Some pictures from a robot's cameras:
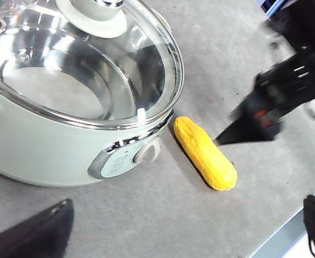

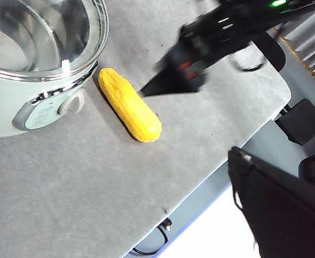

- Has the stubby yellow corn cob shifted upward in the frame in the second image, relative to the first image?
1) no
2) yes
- 2) yes
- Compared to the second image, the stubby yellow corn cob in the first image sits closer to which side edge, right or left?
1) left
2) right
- 2) right
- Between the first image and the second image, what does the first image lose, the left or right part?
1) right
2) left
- 1) right
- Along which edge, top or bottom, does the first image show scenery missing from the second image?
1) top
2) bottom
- 1) top
